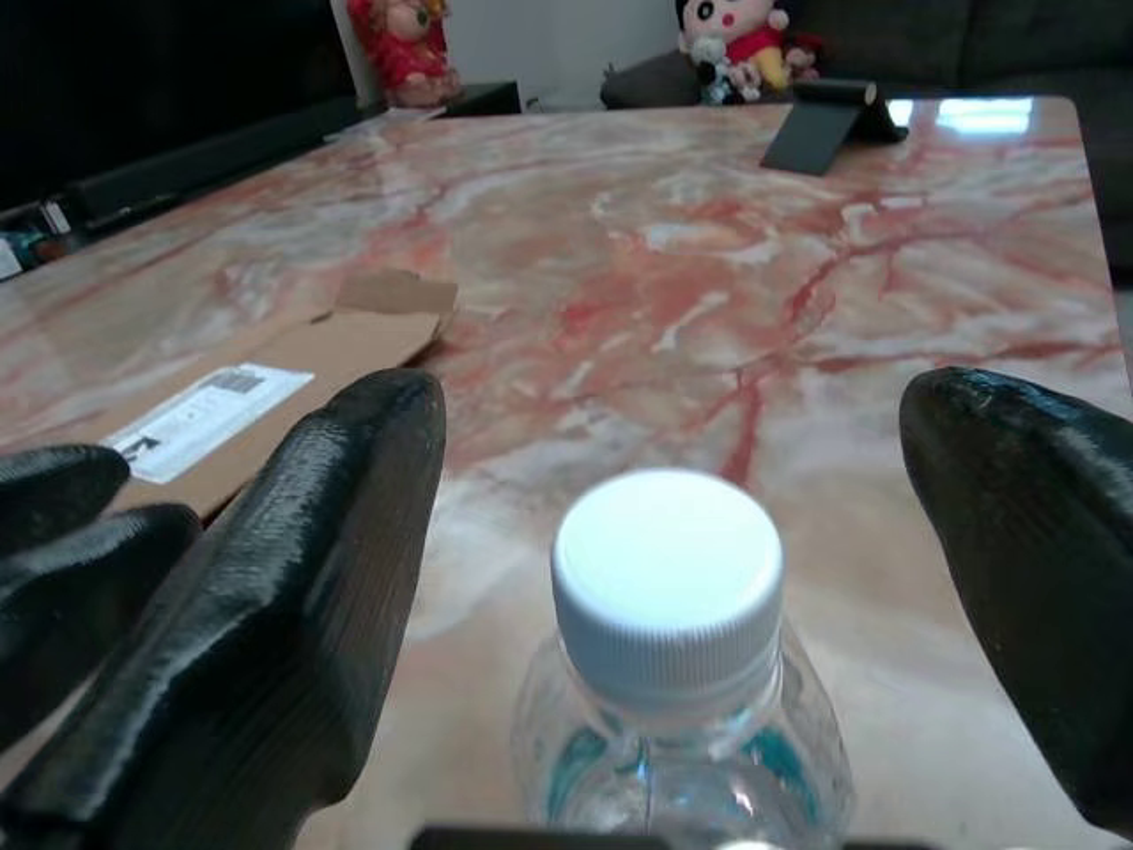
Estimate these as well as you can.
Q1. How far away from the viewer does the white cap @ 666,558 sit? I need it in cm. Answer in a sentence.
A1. Relative to the camera, the white cap @ 666,558 sits at a depth of 8.9 centimeters.

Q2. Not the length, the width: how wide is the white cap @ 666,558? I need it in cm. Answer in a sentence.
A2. The white cap @ 666,558 is approximately 2.7 centimeters in width.

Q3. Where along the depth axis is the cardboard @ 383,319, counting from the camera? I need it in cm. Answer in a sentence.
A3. The camera sees the cardboard @ 383,319 at a depth of 45.0 centimeters.

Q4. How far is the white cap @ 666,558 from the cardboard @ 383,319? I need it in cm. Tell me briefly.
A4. Straight-line distance, the white cap @ 666,558 to the cardboard @ 383,319: 39.1 centimeters.

